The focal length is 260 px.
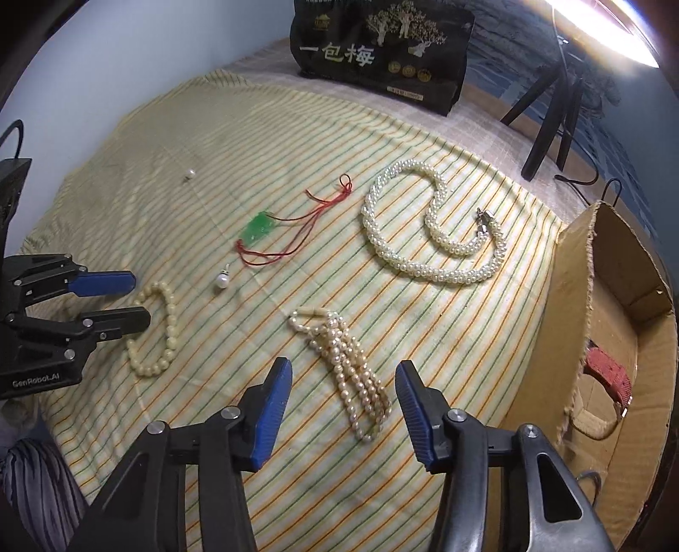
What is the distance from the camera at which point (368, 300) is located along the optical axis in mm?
151

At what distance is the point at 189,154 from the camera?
0.670ft

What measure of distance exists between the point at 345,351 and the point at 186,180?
0.664 ft

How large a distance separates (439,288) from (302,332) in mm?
87

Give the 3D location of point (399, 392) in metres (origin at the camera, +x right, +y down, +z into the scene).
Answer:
(0.026, 0.044, 0.109)

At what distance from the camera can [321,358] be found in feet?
0.455

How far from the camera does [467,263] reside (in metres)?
0.164

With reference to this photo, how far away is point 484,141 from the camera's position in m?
0.231

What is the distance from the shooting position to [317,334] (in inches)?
5.56

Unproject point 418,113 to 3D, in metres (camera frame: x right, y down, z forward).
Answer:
(0.090, -0.212, 0.243)

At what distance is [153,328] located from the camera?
144 millimetres

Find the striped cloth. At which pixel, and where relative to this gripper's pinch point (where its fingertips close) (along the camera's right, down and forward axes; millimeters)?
(424, 339), offset (46, -11, 14)

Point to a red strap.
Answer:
(609, 374)

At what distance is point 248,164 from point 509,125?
35.8 centimetres

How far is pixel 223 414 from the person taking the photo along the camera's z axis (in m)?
0.074

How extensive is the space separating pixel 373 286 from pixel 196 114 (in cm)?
31.4

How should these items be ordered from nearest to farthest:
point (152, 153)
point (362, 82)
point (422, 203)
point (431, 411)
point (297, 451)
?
point (431, 411), point (297, 451), point (422, 203), point (152, 153), point (362, 82)

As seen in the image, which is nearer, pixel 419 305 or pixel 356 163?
pixel 419 305

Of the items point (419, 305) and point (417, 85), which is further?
point (417, 85)

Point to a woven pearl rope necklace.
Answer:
(429,237)

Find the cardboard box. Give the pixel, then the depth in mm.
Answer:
(547,339), 121 mm
